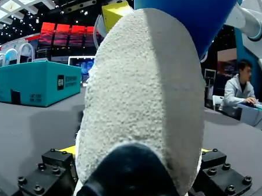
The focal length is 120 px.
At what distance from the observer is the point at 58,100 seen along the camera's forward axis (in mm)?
397

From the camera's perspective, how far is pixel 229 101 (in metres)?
1.124

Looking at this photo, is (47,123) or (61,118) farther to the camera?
(61,118)

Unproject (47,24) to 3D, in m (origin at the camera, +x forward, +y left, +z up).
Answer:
(3.801, 3.786, 3.287)

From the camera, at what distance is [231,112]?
1.137 metres

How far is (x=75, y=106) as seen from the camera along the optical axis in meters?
0.368

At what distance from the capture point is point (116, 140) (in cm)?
4.6

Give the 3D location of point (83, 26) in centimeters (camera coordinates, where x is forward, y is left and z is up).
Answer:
(436.8, 207.1, 302.6)

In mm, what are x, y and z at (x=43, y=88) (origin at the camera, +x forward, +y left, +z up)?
(303, 263, 31)

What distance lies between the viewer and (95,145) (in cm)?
4.7

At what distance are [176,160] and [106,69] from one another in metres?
0.049

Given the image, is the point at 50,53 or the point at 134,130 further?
the point at 50,53

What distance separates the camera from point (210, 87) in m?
2.115

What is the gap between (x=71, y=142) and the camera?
0.527 feet

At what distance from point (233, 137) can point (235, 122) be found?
130mm

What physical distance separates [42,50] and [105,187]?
5940 mm

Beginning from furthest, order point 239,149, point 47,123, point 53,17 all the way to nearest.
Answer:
point 53,17, point 47,123, point 239,149

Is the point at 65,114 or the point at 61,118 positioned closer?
the point at 61,118

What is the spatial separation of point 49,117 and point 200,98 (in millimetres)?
300

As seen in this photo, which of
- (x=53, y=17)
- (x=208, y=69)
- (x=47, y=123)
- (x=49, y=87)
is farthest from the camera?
(x=53, y=17)

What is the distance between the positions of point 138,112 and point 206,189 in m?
0.060

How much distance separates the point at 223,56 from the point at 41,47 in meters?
7.162

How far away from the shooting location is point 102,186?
0.040 m
